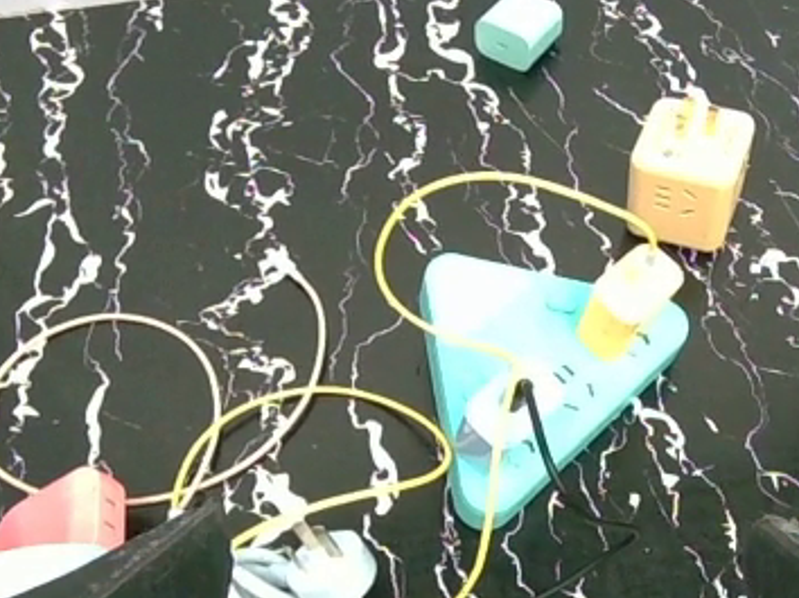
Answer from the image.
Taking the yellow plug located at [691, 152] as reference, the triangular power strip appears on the left side in the photo.
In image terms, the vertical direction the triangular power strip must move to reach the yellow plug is up.
